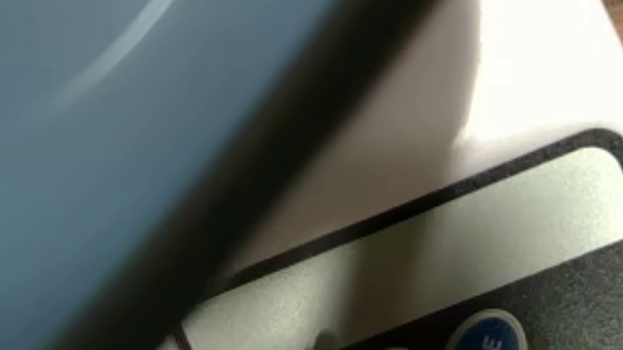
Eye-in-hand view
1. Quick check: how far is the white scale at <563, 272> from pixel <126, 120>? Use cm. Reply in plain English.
I'd say 6.7 centimetres.
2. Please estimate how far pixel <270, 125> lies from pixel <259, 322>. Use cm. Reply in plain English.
Somewhere around 2.8 centimetres.
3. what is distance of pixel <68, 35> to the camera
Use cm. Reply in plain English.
Somewhere near 10.9 centimetres.
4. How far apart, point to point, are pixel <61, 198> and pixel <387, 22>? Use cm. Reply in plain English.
About 5.5 centimetres apart.
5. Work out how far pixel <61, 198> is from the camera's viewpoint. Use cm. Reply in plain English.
Depth: 10.7 centimetres.
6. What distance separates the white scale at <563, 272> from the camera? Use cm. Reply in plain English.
Estimated at 9.6 centimetres.
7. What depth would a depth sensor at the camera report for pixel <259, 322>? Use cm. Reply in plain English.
That's 10.1 centimetres.
